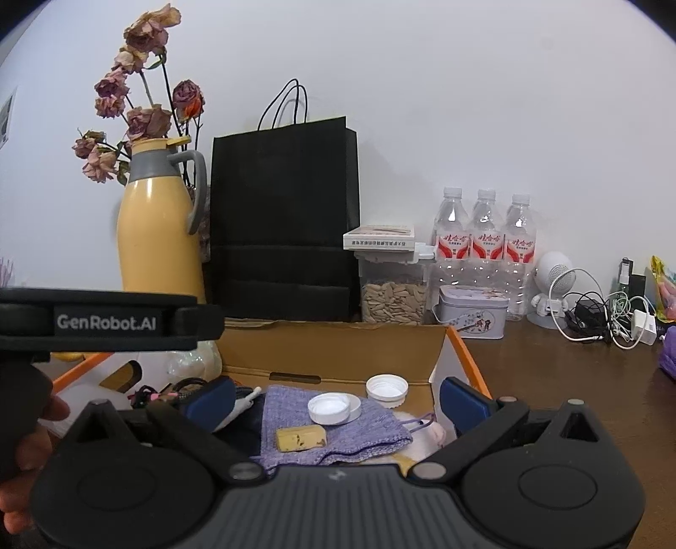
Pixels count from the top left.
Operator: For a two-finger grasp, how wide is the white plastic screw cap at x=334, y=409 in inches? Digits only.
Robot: 1.1
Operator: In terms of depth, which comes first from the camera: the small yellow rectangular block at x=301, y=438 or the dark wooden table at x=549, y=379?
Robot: small yellow rectangular block
